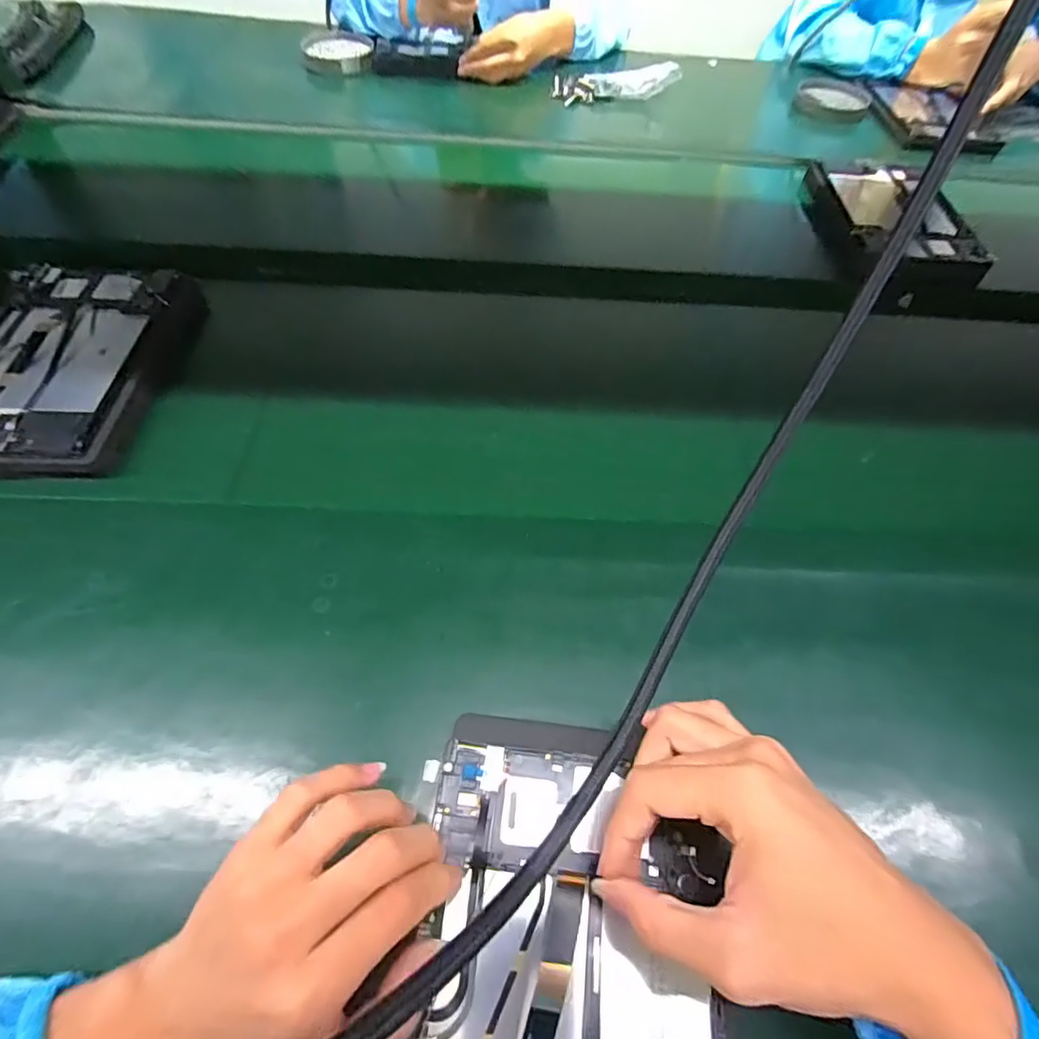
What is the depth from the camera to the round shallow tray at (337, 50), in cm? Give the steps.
Edges: (300, 49), (373, 56)
True size across the view ≈ 11.8 cm
Size in the image = sqrt((373 - 300)^2 + (56 - 49)^2) = 73 px
Focal length ≈ 540 px
Depth = focal length * true size / size in the image = 540 * 11.8 / 73 = 87.3 cm
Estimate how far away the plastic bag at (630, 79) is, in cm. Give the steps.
Edges: (581, 82), (680, 66)
True size across the view ≈ 15.9 cm
Size in the image = sqrt((680 - 581)^2 + (82 - 66)^2) = 100 px
Depth = focal length * true size / size in the image = 540 * 15.9 / 100 = 85.9 cm
